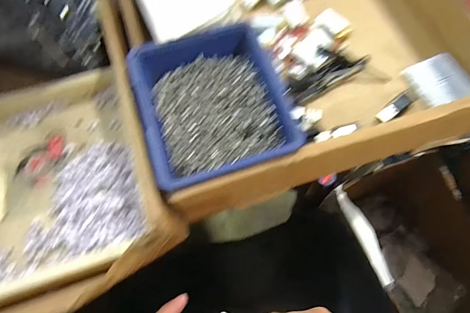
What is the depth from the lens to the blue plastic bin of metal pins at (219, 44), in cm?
26.9
